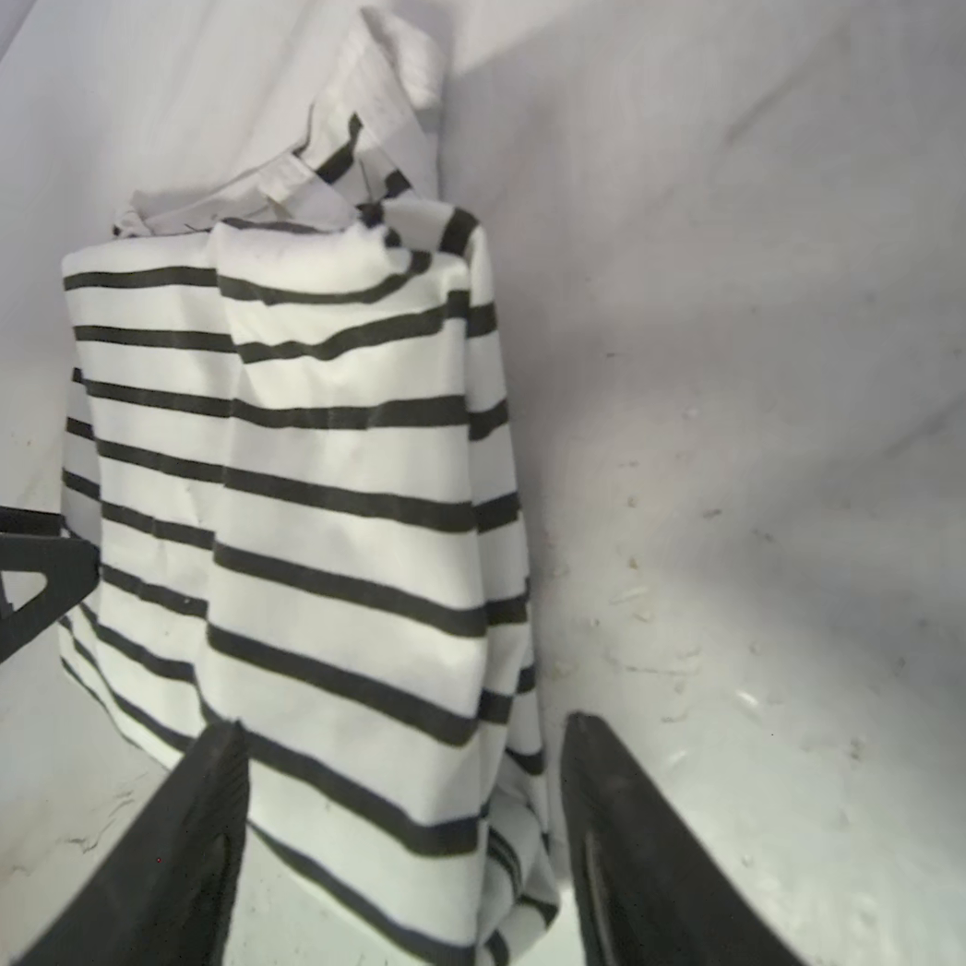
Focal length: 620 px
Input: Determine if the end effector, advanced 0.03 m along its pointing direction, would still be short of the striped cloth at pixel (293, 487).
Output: yes
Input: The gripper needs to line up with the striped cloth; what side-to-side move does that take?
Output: left 0.024 m
